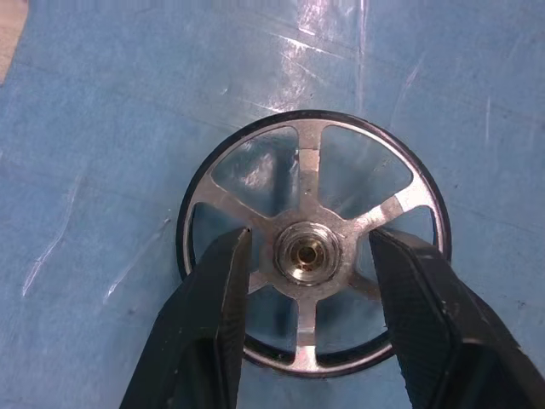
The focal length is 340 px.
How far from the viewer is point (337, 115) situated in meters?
0.112

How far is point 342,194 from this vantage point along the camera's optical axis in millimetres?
137

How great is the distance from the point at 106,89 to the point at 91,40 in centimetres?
2.1

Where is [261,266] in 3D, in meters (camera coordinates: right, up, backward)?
(-0.004, -0.019, -0.105)

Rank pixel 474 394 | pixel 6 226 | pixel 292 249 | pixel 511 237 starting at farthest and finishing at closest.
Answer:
pixel 511 237 → pixel 6 226 → pixel 292 249 → pixel 474 394

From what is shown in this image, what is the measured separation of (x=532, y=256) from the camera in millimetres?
156

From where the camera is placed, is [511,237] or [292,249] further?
[511,237]

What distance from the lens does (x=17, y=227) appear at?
13.0cm

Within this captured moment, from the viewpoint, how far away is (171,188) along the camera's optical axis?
13.5 centimetres

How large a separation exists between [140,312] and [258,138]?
85mm

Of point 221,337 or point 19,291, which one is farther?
point 19,291

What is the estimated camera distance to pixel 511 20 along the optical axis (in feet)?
0.498

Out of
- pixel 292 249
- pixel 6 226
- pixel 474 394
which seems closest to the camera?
pixel 474 394

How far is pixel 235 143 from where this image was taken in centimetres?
11.8

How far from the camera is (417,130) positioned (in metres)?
0.147

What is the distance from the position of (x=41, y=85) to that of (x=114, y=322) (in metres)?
0.100

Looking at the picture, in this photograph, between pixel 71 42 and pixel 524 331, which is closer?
pixel 71 42

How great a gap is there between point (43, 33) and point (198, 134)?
0.073 m

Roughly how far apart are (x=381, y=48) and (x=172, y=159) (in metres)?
0.102

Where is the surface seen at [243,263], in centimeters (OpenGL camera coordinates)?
(-0.8, -1.5, -8.5)

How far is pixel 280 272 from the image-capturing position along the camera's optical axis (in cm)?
10.3

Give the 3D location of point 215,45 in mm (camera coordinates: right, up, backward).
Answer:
(-24, 67, -138)

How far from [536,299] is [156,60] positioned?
20.3 centimetres
